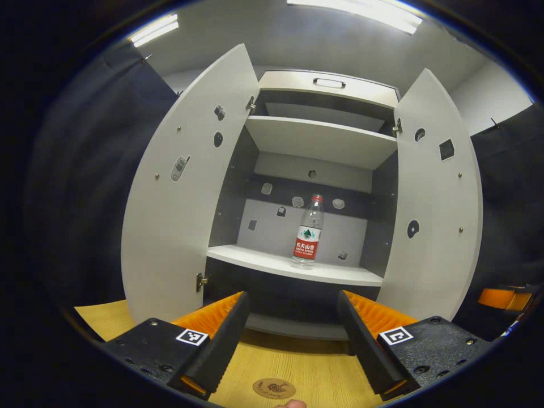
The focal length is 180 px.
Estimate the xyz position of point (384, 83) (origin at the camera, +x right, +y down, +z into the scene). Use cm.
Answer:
(37.8, -50.1, 41.0)

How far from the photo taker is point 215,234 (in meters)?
0.505

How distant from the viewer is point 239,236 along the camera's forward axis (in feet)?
2.336

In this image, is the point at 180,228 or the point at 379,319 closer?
the point at 379,319

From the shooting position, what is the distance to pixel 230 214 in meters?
0.602

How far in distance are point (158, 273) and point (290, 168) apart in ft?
1.990

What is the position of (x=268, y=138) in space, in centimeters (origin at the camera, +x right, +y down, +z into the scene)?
(-1.8, -26.1, 60.1)

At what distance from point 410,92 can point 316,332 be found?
809 millimetres

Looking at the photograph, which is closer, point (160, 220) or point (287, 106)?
point (160, 220)

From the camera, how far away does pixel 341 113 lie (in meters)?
0.530

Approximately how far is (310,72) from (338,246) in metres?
0.751

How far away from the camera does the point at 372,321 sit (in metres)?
0.079

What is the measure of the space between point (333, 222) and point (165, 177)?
0.580 metres

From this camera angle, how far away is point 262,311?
0.485m

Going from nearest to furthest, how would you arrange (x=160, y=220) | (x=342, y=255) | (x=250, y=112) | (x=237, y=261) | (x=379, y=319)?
1. (x=379, y=319)
2. (x=160, y=220)
3. (x=237, y=261)
4. (x=250, y=112)
5. (x=342, y=255)

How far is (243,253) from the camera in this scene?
535mm

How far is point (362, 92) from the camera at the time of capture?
1.397 ft

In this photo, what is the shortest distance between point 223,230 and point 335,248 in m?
0.414

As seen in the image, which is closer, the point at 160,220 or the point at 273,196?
the point at 160,220

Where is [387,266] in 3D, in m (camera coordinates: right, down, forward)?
(0.283, 0.177, 0.358)

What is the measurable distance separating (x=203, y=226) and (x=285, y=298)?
45.2 cm

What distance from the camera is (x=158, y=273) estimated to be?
0.854 ft

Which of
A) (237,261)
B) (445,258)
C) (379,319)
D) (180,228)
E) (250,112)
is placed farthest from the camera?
(250,112)
